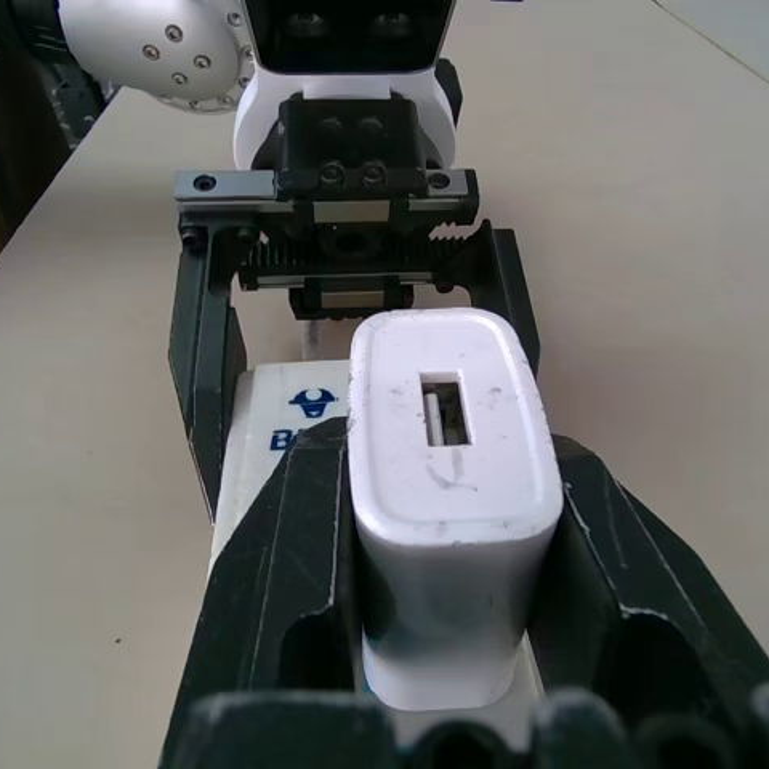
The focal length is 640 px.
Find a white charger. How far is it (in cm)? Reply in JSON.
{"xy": [449, 481], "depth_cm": 6.9}
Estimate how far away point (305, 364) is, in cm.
14.7
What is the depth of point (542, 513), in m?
0.067
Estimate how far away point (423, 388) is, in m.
0.081
